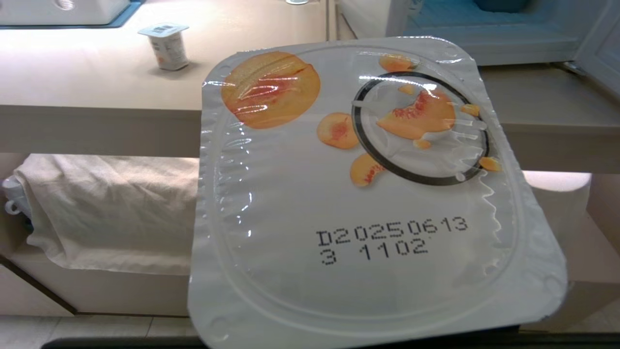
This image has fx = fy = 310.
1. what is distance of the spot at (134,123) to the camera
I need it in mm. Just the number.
476
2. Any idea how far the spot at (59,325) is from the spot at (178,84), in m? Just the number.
1.084
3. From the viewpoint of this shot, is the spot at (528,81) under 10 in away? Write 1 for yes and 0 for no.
0
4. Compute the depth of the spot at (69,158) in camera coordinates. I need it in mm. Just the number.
805
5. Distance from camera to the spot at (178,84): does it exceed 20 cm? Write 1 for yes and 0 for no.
1
